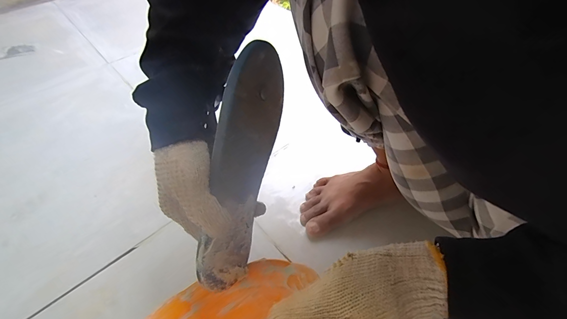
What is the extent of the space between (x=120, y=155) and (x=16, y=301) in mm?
279

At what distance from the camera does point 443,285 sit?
180 millimetres

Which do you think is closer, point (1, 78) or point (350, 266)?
point (350, 266)

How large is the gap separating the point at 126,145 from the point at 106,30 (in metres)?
0.73

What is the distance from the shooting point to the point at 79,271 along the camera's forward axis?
42.1 centimetres

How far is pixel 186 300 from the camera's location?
0.29 m

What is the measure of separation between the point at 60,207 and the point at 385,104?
22.33 inches

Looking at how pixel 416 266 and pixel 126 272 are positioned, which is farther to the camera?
pixel 126 272

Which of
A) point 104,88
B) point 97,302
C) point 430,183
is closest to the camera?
point 430,183

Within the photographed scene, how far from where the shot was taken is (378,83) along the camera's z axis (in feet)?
0.75

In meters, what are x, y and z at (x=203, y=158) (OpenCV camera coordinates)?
(-0.072, -0.001, 0.249)

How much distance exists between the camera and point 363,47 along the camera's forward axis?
21.2 cm

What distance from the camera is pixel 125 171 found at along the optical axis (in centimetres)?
54.8

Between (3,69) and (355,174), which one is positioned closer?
(355,174)

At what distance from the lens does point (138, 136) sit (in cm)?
60.0

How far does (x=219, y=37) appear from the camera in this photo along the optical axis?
280 mm

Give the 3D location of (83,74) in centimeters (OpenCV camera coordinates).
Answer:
(-58.0, -24.6, 81.0)

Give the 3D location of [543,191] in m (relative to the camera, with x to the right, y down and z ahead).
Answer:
(0.176, 0.021, 0.189)

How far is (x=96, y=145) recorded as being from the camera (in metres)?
0.61

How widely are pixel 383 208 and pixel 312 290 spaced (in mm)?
285

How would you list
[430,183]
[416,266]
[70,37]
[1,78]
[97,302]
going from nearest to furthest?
[416,266] → [430,183] → [97,302] → [1,78] → [70,37]

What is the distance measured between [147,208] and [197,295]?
0.815 ft

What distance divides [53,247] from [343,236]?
1.519 feet
